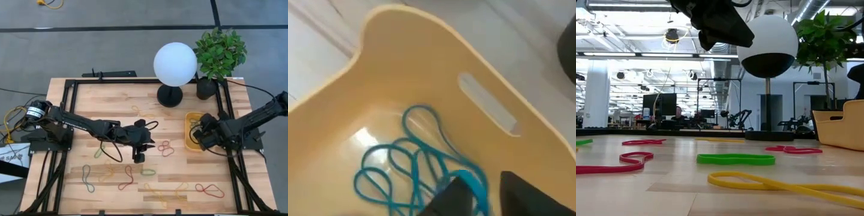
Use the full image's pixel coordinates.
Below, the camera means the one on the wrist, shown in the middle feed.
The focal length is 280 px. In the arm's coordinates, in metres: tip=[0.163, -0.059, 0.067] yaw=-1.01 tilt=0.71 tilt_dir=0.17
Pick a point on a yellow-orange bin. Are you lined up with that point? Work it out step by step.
Yellow-orange bin: pixel (313, 157)
Going straight down, the gripper lands at: (434, 196)
Gap right in the image: about -0.080 m
Gap up in the image: about 0.022 m
Image right, in the arm's axes = (cos(yaw), sin(yaw)) = (cos(-1.01), sin(-1.01)) = (0.532, -0.847)
Image up, in the arm's axes = (-sin(yaw), cos(yaw)) = (0.847, 0.532)
Move = gap right * image right + gap up * image up = -0.080 * (0.532, -0.847) + 0.022 * (0.847, 0.532) = (-0.024, 0.079) m
Goal = tip + move = (0.163, -0.059) + (-0.024, 0.079) = (0.139, 0.020) m
Length of the move = sqrt((-0.024)^2 + 0.079^2) = 0.083 m
Lined up (within 0.02 m)? 0.083 >= 0.02, so no
